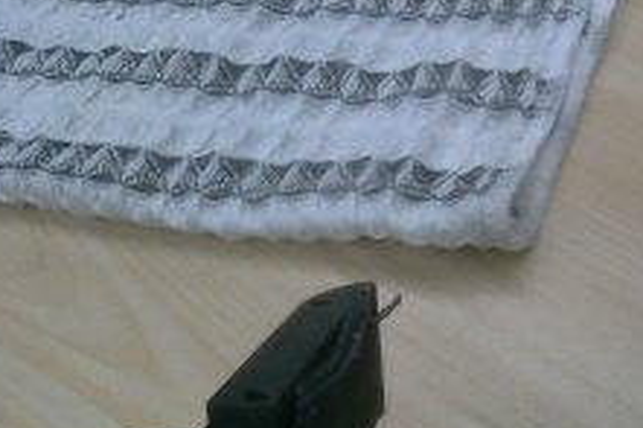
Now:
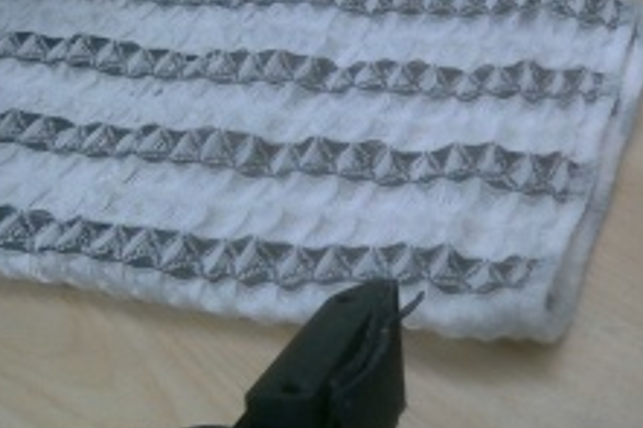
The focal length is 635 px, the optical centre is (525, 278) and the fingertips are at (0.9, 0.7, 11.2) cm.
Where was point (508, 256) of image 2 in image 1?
[474, 168]
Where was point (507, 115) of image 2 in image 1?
[477, 35]
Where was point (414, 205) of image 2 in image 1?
[381, 121]
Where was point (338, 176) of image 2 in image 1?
[304, 94]
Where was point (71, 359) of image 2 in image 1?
[34, 277]
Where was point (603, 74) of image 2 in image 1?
out of view
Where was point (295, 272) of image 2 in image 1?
[260, 187]
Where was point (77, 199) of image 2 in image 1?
[36, 119]
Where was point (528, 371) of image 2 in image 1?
[492, 278]
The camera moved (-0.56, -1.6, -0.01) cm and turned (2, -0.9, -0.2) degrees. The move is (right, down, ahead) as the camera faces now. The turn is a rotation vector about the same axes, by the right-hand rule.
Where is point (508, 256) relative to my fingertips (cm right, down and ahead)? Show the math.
In image 1: (474, 168)
Lens distortion: small
Corrected for the turn = (474, 168) rotated by (-2, 0.9, 0.2) degrees = (485, 191)
Disparity in y = 191 - 256 = -65 px
Pixels from centre = 191 - 278 = -87 px
Depth = (focal length * move down - pixels from centre * move ahead) / disparity = (635 * (-1.6) - (-87) * (-0.01)) / (-65) = (-1016 - 0.87) / (-65) = -1016.87 / (-65) = 15.6 cm
Right of the camera = (x - centre x) * depth / focal length = (508 - 525) * 15.6 / 635 = -0.4 cm
Down from the camera = (y - centre y) * depth / focal length = (256 - 278) * 15.6 / 635 = -0.5 cm
From the fingertips = (right, down, depth) - fingertips = (-0.4, -0.5, 15.6) - (0.9, 0.7, 11.2) = (-1.3, -1.2, 4.4) cm
Between the fingers? no
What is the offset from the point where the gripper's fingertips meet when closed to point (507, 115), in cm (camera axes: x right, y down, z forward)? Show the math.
In image 1: (477, 35)
Lens distortion: small
Corrected for the turn = (477, 35) rotated by (-2, 0.9, 0.2) degrees = (488, 60)
Disparity in y = 60 - 115 = -55 px
Pixels from centre = 60 - 278 = -218 px
Depth = (focal length * move down - pixels from centre * move ahead) / disparity = (635 * (-1.6) - (-218) * (-0.01)) / (-55) = (-1016 - 2.18) / (-55) = -1018.18 / (-55) = 18.5 cm
Right of the camera = (x - centre x) * depth / focal length = (507 - 525) * 18.5 / 635 = -0.5 cm
Down from the camera = (y - centre y) * depth / focal length = (115 - 278) * 18.5 / 635 = -4.7 cm
From the fingertips = (right, down, depth) - fingertips = (-0.5, -4.7, 18.5) - (0.9, 0.7, 11.2) = (-1.4, -5.4, 7.3) cm
Between the fingers? no
